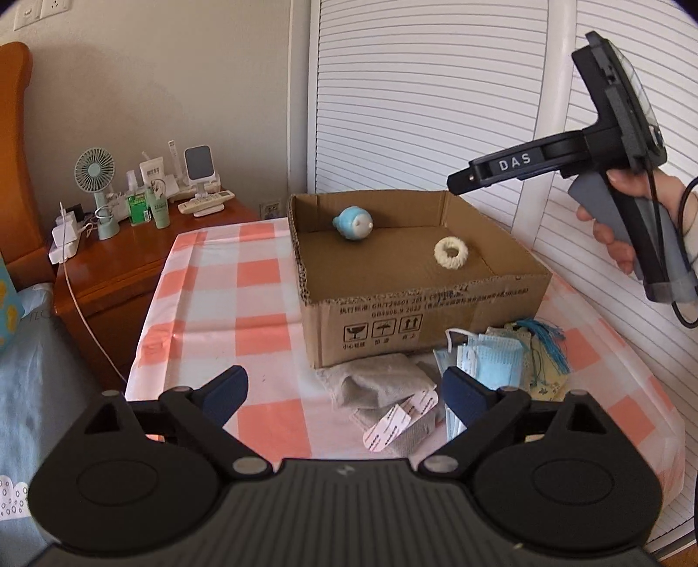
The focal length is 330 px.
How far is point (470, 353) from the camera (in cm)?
21.5
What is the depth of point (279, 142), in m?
0.98
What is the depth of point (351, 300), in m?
0.25
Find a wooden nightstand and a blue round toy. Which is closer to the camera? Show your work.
Wooden nightstand: pixel (114, 274), depth ≈ 48.9 cm
Blue round toy: pixel (354, 223), depth ≈ 42.7 cm
Depths: 42.7 < 48.9
Closer to the camera: blue round toy
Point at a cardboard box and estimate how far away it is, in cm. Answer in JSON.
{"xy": [347, 317], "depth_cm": 25.7}
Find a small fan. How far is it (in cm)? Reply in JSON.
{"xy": [95, 164], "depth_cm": 51.6}
